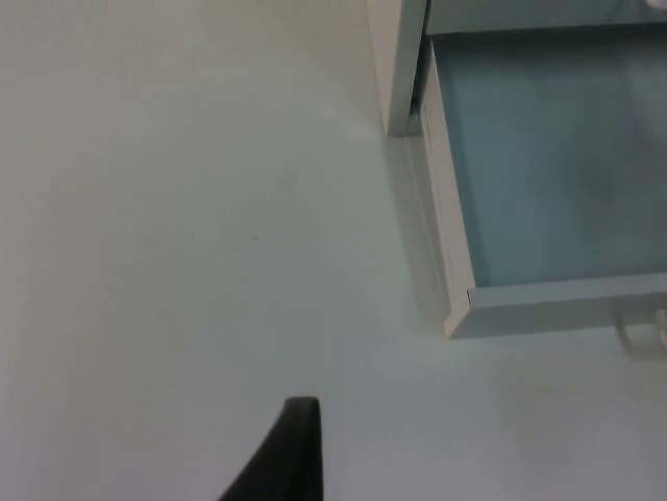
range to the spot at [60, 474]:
14.6in
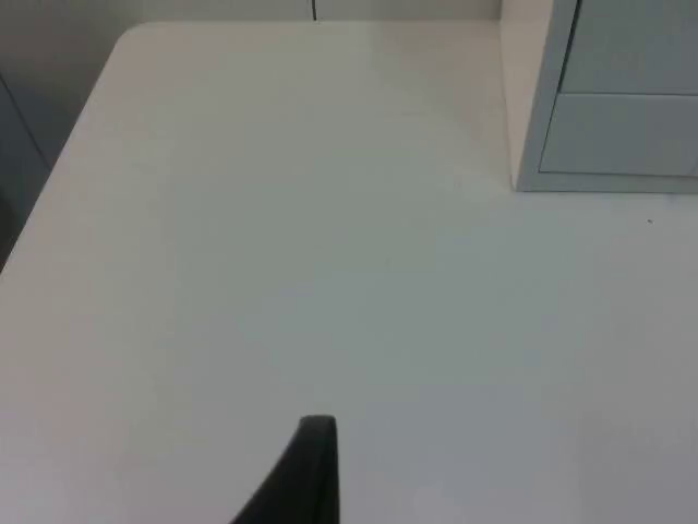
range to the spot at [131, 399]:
17.3in
